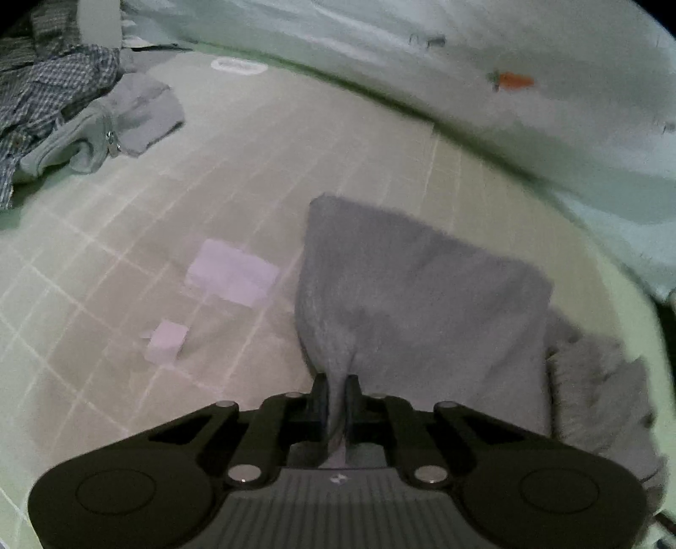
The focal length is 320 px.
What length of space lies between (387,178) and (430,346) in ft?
0.635

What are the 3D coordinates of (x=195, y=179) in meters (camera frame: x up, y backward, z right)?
(0.113, -0.236, -0.123)

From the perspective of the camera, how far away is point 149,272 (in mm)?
184

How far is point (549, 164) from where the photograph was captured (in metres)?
0.377

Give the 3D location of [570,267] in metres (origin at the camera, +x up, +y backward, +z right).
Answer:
(0.060, -0.356, 0.329)

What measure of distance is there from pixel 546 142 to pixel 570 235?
0.160 meters

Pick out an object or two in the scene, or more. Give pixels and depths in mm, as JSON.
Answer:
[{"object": "grey garment", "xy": [414, 296], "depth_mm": 220}, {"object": "small carrot", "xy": [511, 80], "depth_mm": 306}, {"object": "bed", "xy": [254, 178], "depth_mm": 254}]

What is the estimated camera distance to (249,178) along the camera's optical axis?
25.2cm

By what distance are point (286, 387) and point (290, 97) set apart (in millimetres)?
371

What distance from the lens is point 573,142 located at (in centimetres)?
32.3

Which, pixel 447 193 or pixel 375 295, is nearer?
pixel 375 295

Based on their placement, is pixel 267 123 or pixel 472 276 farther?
pixel 267 123

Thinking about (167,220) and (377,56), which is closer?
(167,220)

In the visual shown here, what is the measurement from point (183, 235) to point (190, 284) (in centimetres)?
4.5

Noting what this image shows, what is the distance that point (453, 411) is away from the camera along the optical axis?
9.0 cm

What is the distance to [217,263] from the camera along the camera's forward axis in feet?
0.664

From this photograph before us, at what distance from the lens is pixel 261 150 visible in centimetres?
27.5

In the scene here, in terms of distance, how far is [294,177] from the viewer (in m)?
0.267
